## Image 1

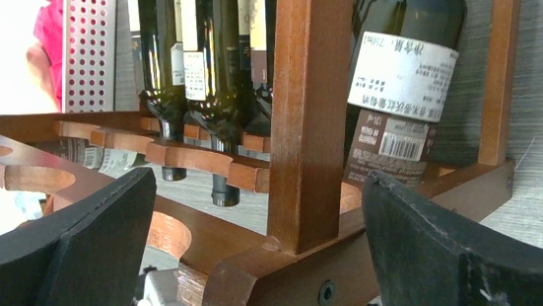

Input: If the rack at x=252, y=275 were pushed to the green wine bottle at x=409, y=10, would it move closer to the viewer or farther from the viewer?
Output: Farther
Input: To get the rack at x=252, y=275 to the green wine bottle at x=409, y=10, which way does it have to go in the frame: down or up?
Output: Up
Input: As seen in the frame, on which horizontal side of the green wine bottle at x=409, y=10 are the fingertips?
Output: Left
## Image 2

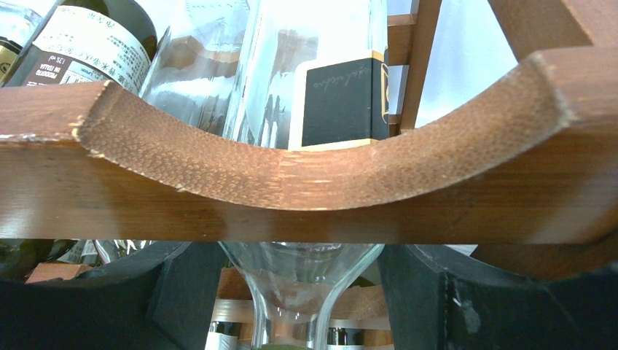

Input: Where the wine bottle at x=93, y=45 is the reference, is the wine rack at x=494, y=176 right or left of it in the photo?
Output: Right
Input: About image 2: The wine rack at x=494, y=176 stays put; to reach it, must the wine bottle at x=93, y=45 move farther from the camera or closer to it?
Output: Closer
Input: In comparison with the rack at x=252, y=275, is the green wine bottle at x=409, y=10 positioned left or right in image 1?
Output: Right
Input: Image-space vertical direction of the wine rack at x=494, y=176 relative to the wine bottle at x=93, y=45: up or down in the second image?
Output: Down
